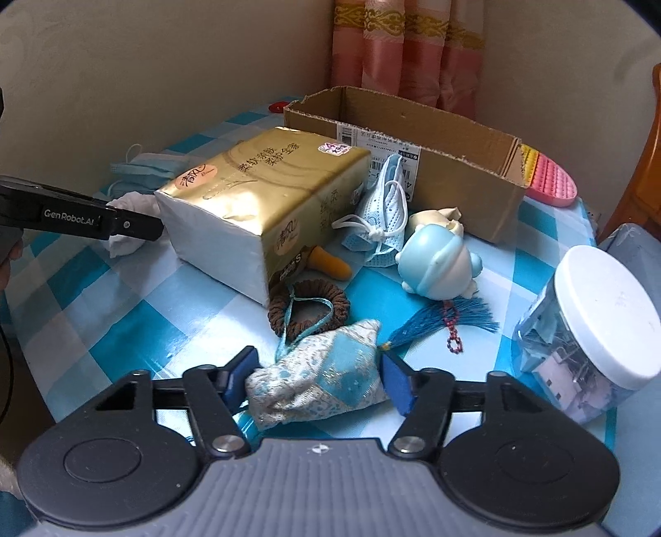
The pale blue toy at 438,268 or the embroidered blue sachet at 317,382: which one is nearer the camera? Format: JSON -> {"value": "embroidered blue sachet"}
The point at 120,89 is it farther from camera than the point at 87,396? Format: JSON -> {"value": true}
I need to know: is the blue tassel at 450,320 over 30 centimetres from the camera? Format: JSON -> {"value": false}
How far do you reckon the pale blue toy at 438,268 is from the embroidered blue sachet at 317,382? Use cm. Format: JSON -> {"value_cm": 9.4}
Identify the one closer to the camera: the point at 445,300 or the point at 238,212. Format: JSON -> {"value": "point at 238,212"}
